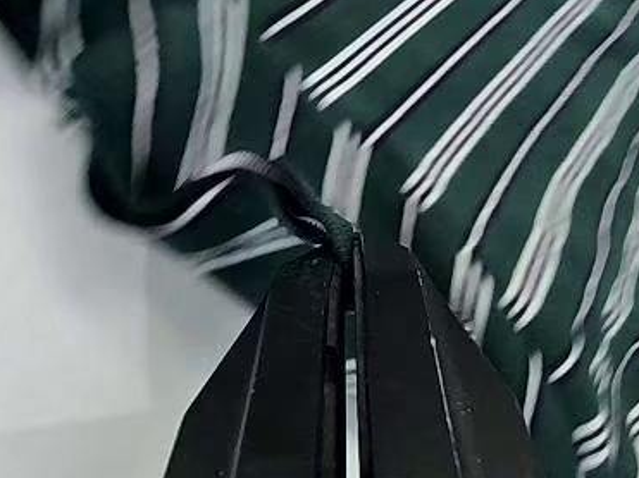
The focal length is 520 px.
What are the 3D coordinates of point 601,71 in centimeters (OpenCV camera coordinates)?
(11.6, -6.9, 21.6)

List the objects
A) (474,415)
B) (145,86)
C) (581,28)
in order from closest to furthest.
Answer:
(474,415) < (145,86) < (581,28)

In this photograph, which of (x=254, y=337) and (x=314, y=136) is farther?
(x=314, y=136)

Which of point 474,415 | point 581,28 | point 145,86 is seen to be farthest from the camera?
point 581,28

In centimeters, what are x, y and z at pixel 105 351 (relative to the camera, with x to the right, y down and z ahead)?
(-5.2, 2.7, 12.6)

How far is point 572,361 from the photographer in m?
0.173

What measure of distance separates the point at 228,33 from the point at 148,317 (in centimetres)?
7.2

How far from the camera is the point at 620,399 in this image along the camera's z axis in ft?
0.597

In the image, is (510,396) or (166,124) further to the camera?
(166,124)

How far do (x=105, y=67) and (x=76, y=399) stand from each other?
0.076m

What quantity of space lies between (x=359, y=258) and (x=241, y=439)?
0.035m

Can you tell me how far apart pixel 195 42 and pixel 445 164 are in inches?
3.32

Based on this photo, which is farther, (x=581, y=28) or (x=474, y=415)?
(x=581, y=28)

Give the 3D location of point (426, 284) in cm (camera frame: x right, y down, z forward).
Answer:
(1.6, 0.7, 7.7)

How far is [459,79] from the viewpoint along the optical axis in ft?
0.570

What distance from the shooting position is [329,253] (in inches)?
3.52

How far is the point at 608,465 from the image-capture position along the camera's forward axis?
173 millimetres

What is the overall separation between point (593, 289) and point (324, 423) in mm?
156

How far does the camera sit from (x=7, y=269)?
0.393 ft

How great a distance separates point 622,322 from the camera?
0.186m

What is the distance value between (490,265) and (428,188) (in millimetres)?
33

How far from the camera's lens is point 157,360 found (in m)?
0.131

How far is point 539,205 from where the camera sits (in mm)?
181
